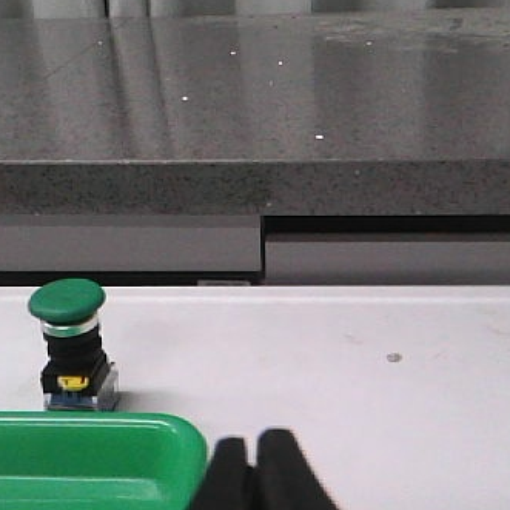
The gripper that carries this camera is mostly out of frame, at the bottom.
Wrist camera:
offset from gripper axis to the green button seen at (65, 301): left by 10 centimetres / down by 7 centimetres
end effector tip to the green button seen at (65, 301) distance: 29 centimetres
